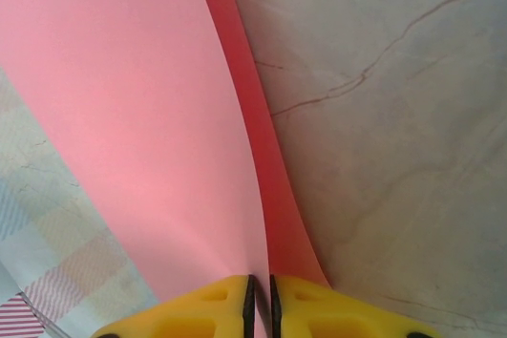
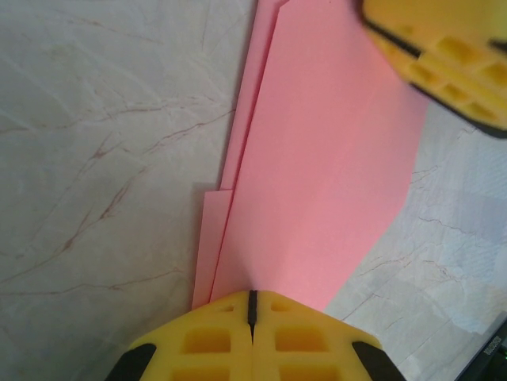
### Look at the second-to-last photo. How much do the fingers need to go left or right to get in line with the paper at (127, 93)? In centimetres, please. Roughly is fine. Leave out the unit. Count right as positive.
-3

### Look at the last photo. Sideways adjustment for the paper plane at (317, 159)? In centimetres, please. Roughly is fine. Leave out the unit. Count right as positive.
2

